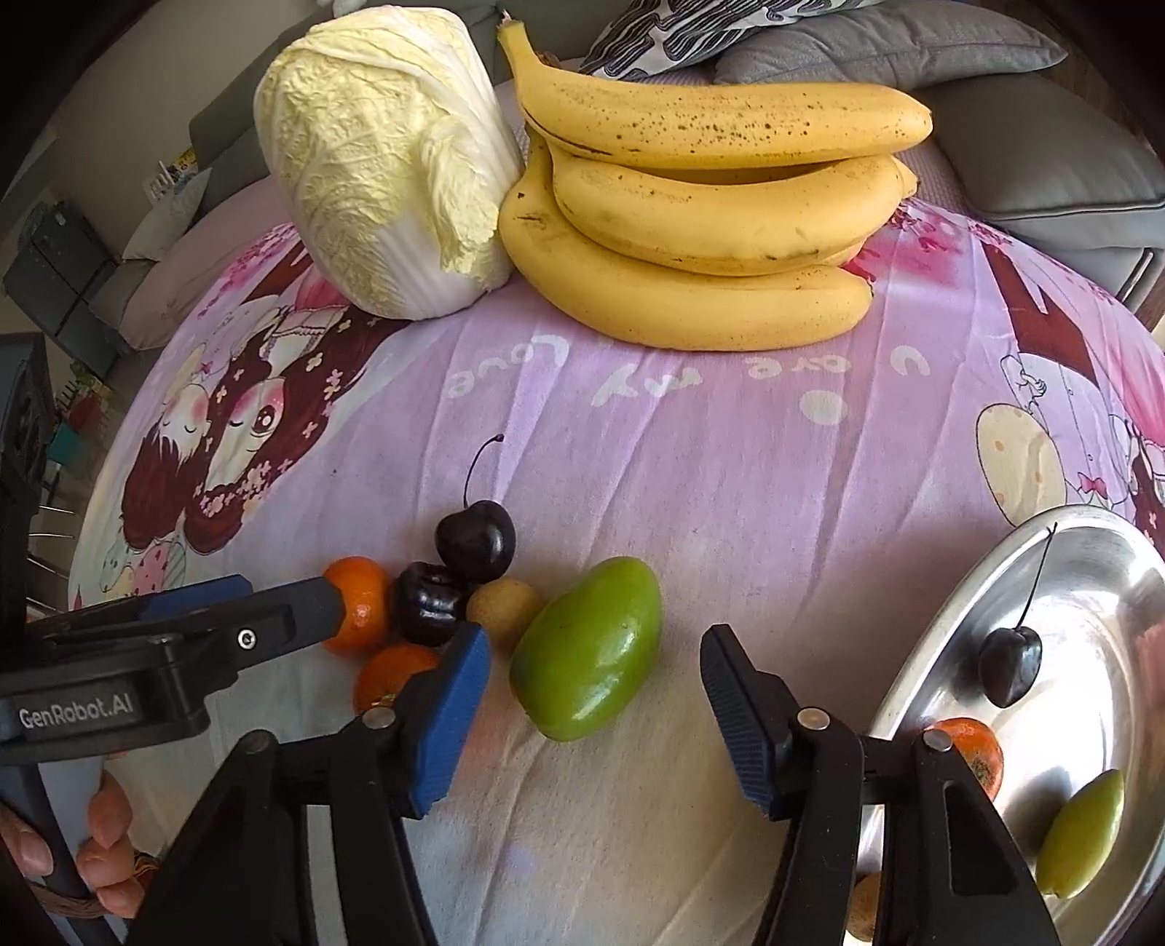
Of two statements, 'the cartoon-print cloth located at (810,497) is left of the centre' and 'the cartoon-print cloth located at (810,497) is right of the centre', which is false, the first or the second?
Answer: the first
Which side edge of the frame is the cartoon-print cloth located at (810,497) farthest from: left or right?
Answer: left
